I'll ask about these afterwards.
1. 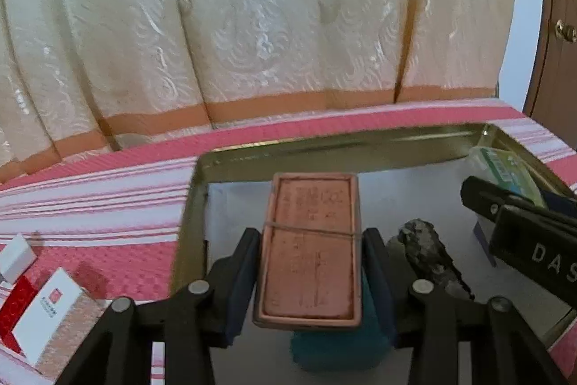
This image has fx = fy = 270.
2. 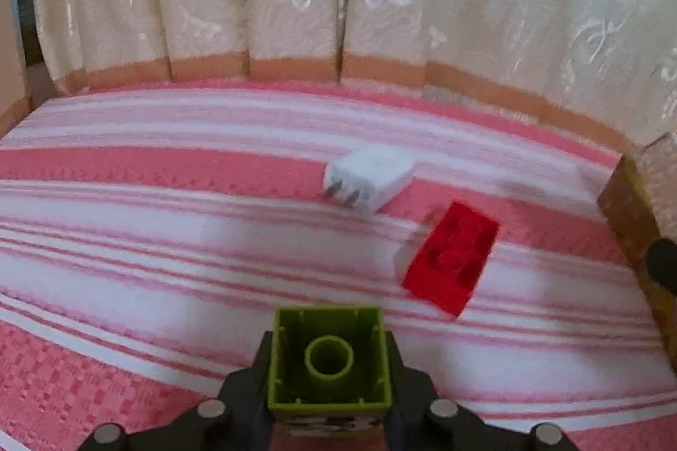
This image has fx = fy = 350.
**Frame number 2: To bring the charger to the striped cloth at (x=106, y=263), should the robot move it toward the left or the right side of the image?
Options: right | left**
left

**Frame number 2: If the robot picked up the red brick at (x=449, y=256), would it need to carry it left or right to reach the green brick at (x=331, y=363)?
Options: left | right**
left

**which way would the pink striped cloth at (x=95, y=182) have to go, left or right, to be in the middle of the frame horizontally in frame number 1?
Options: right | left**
right

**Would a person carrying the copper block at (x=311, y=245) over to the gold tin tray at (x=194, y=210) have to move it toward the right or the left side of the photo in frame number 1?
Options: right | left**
left

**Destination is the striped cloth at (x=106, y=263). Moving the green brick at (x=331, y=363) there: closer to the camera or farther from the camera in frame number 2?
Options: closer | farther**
farther

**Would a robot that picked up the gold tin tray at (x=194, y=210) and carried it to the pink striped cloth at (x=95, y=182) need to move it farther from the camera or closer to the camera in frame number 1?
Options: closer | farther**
farther

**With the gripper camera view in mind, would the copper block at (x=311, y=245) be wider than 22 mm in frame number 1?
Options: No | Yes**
Yes

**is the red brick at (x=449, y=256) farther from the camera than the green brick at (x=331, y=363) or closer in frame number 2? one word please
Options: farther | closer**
farther

